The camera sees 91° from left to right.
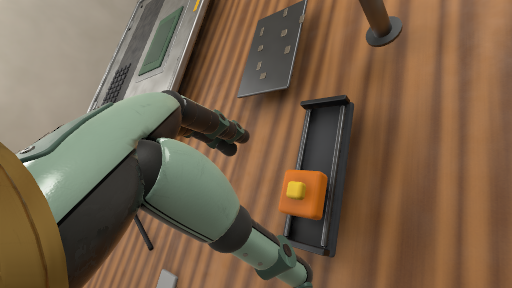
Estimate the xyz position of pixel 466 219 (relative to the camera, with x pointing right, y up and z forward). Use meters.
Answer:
(0.234, -0.084, 0.280)

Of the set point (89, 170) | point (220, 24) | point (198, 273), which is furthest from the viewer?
point (220, 24)

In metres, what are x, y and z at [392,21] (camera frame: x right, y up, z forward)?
(0.208, 0.187, 0.384)

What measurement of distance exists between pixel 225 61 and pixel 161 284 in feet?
1.929

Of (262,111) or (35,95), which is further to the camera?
(35,95)

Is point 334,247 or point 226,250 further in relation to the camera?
point 334,247

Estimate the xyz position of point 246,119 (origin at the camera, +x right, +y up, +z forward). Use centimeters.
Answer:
(-2.2, 5.6, 58.0)

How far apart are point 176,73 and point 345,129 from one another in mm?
572

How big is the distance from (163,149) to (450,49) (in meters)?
0.433

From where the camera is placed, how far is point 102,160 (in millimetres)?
61

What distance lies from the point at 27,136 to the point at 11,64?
39.8cm

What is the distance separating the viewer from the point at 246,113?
1.929ft

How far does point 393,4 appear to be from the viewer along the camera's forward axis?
44.2 centimetres

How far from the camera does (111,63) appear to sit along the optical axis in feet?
4.397

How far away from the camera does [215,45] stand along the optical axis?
0.811 metres

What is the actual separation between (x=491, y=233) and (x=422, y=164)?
0.097 metres

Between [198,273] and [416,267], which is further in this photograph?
[198,273]

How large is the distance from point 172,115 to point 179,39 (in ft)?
2.872

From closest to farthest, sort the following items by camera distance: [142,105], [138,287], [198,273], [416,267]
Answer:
1. [142,105]
2. [416,267]
3. [198,273]
4. [138,287]

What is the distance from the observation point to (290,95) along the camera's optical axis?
520mm

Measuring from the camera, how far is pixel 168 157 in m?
0.075

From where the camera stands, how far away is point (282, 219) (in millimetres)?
426

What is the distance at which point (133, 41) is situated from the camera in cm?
125.3
